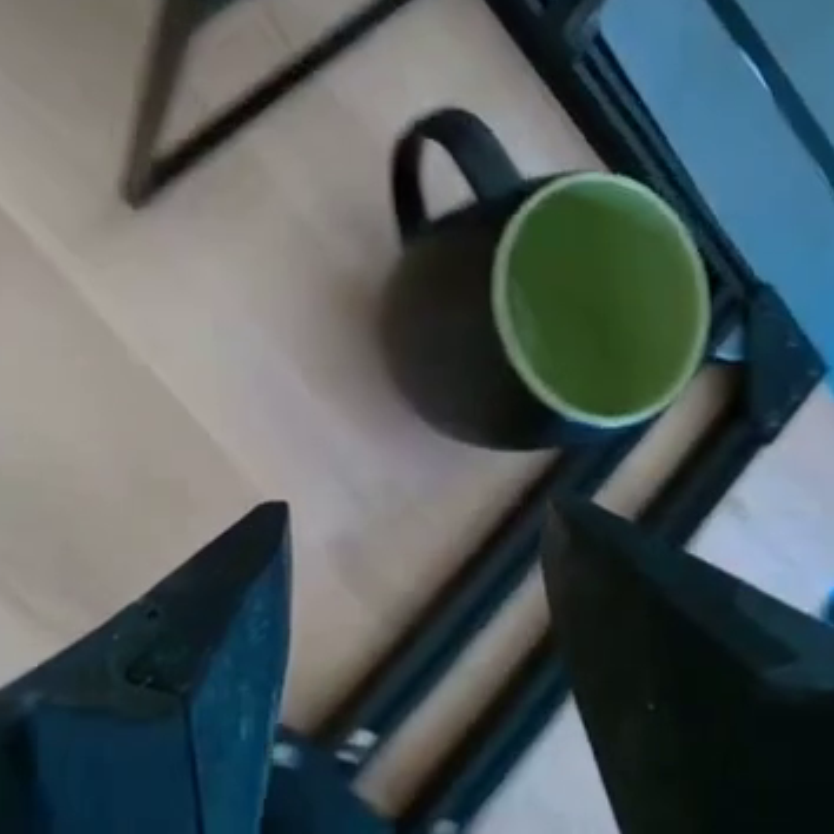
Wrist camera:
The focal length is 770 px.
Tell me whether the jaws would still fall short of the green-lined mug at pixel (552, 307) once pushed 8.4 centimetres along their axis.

Yep.

